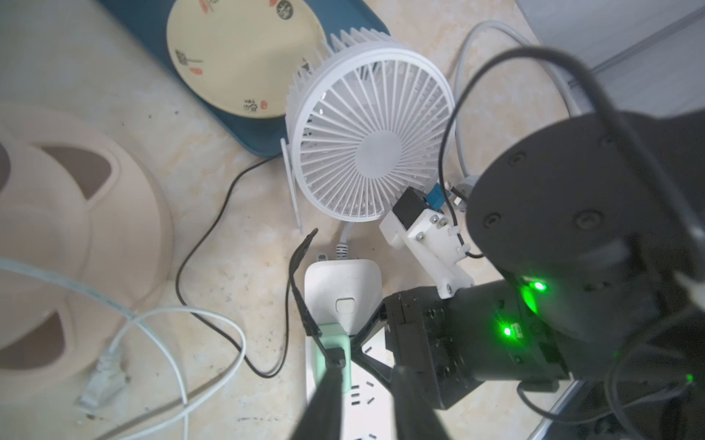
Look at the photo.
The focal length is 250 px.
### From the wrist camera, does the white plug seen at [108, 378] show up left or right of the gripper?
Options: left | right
left

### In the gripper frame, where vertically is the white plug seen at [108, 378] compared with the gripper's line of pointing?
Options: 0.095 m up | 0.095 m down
0.095 m down

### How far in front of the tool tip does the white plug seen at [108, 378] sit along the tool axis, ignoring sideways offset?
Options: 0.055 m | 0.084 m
0.055 m

